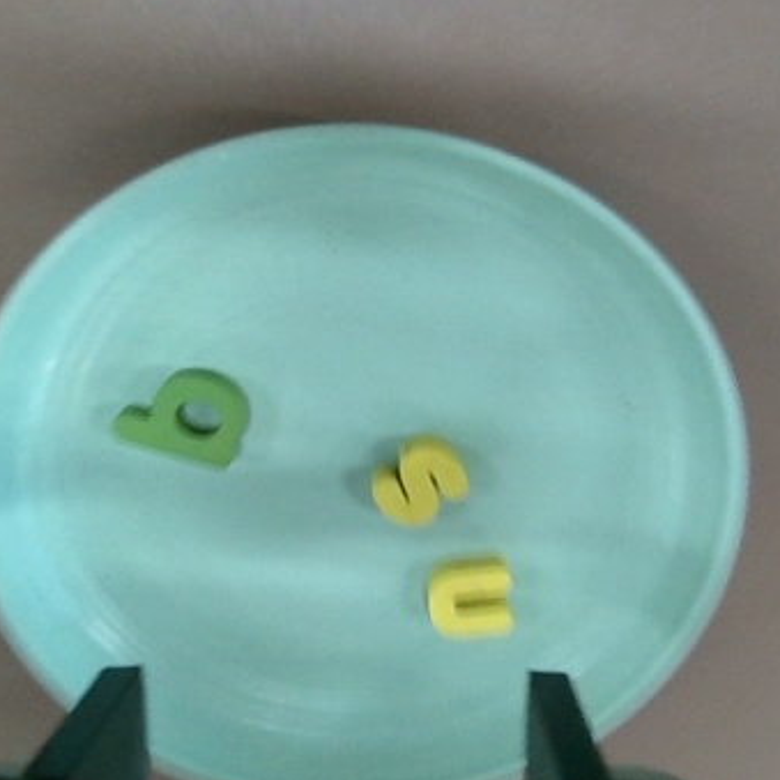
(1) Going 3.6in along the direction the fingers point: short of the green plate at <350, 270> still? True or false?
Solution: False
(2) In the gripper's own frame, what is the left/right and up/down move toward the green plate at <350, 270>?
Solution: 0.1in left; 3.2in up
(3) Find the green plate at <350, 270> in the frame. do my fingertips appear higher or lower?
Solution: Lower
